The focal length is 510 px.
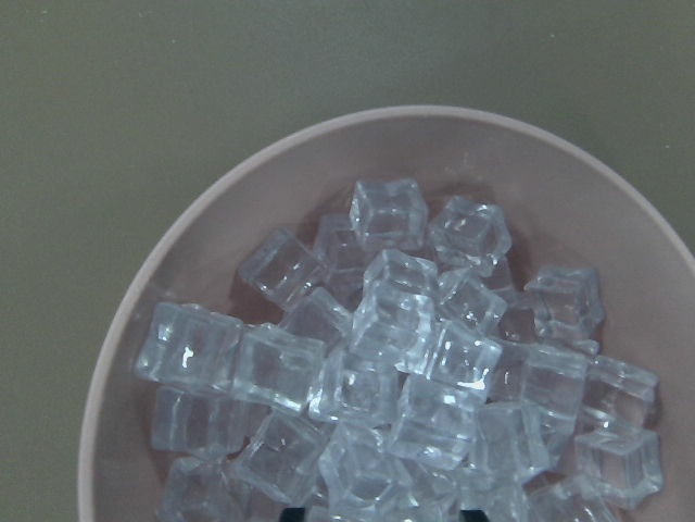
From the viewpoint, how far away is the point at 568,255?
20.2cm

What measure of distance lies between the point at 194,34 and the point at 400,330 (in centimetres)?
18.1

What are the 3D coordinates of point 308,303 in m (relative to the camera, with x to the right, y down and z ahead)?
(-0.014, 0.015, 0.186)

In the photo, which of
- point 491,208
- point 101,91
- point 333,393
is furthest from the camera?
point 101,91

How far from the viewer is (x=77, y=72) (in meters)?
0.236

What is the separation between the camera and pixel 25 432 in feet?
0.678

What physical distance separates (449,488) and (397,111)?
0.408ft

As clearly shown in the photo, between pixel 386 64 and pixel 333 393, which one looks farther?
pixel 386 64

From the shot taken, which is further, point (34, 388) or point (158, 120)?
point (158, 120)

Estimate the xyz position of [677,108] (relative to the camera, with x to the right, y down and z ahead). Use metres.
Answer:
(0.198, -0.094, 0.302)

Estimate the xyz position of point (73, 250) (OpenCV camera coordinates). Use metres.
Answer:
(-0.121, -0.006, 0.222)

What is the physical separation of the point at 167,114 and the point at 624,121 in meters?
0.252

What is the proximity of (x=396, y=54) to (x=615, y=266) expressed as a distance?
157 mm

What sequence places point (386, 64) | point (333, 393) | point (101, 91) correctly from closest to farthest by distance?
point (333, 393) < point (101, 91) < point (386, 64)

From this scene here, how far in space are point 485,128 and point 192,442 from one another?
138 millimetres

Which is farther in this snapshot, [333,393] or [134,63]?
[134,63]

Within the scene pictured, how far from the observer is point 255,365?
161mm

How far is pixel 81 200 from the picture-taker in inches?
8.92

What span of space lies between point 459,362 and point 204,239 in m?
0.097

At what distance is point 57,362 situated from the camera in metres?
0.213

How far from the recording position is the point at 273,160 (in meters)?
0.147

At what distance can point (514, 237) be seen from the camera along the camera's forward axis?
0.689 feet

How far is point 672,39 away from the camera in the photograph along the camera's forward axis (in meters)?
0.311
